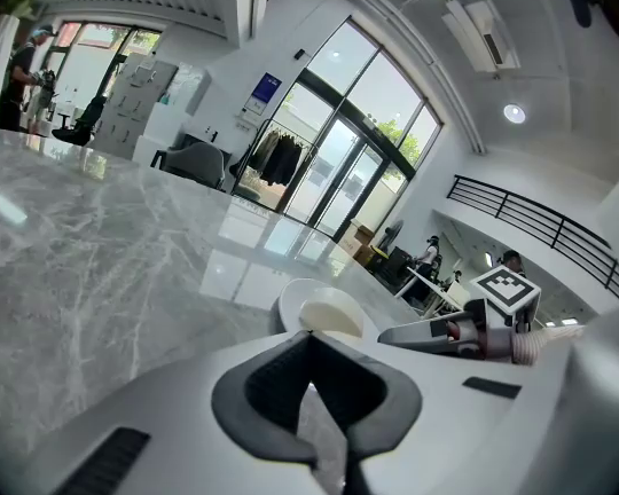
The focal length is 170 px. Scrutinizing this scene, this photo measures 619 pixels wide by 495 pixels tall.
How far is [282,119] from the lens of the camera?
2.64m

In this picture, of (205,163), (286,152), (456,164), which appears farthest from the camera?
(456,164)

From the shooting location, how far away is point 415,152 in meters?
3.67

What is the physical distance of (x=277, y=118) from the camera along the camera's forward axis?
260.4cm

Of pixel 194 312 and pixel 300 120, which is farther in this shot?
pixel 300 120

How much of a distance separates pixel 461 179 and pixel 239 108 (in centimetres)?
567.3

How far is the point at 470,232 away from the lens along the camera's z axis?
158.51 inches

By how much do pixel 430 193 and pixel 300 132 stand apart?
3620mm

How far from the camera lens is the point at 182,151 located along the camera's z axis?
103.9 cm

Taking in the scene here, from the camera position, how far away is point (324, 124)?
9.443 feet

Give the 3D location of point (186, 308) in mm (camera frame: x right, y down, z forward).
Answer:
(-105, 52, 126)

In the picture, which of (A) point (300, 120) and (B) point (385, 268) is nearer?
(A) point (300, 120)

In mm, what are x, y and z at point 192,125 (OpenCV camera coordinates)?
(-1772, -1857, 2018)

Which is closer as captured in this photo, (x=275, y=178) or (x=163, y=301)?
(x=163, y=301)

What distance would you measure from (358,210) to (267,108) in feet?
9.12

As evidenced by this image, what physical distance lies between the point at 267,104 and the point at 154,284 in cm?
313.8

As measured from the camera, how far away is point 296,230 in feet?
1.82

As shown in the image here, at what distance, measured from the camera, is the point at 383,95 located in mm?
2844

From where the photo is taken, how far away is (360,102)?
2.82 metres

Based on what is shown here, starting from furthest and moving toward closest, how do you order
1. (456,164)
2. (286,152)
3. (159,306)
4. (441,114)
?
(456,164) > (441,114) > (286,152) > (159,306)

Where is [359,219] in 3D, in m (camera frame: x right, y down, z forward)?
(1.210, -0.684, 4.113)

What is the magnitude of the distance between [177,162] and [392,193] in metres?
4.36

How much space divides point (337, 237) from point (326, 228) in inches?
15.08
